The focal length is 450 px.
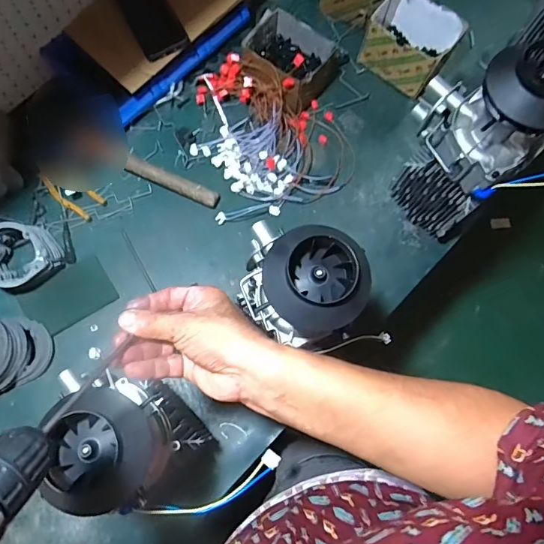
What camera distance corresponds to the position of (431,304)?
1.43 meters

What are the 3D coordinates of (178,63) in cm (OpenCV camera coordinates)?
(-16.7, -36.9, 78.9)

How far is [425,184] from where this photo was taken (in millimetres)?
680

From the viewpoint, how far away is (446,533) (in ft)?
0.83

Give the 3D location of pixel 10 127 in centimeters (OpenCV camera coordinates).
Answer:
(-46.8, -25.7, 77.9)

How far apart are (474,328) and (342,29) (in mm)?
1011

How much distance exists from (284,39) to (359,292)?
0.59 m

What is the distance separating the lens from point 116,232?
0.77 meters

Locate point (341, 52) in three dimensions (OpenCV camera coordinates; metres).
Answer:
(0.130, -0.419, 0.868)

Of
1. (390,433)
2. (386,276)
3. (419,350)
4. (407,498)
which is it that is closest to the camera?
(390,433)

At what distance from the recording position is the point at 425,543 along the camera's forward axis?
25.1cm

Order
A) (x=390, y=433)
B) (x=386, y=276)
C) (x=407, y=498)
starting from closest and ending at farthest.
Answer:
1. (x=390, y=433)
2. (x=407, y=498)
3. (x=386, y=276)

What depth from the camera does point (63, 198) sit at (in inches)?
29.83

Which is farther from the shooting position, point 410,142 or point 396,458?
point 410,142

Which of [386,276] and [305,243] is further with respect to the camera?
[386,276]

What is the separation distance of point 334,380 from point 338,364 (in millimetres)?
14

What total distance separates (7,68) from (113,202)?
0.921 feet

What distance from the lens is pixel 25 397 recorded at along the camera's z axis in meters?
0.69

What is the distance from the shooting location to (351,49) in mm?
887

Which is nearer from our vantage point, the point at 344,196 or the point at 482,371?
the point at 344,196

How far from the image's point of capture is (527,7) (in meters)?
0.92

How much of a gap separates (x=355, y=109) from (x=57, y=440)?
0.73m

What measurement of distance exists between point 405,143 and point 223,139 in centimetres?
33.5
